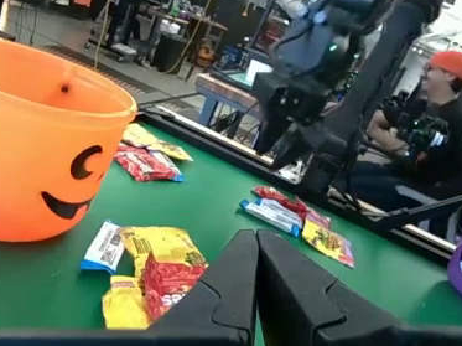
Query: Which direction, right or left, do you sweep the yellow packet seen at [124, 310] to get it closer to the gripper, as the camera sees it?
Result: right
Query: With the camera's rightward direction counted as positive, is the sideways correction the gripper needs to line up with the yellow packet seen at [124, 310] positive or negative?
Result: negative
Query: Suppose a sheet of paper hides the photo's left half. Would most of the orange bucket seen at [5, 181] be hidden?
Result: yes
